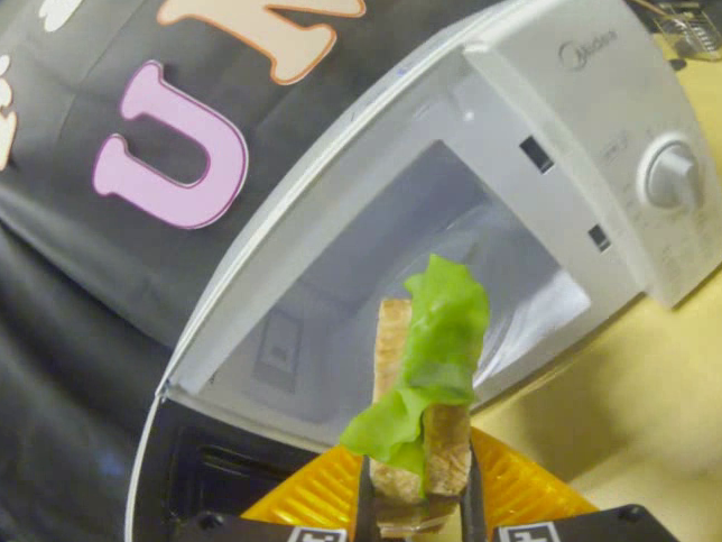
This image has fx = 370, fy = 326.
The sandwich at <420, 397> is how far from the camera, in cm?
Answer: 10.9 centimeters
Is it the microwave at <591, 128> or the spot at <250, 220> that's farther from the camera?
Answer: the spot at <250, 220>
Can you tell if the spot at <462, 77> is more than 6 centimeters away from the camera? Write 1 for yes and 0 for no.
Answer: 1
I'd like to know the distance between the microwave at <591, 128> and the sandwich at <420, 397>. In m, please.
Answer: 0.147 meters
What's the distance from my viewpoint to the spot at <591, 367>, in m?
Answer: 0.232 meters
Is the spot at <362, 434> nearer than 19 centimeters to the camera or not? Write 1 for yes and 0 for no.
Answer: 1
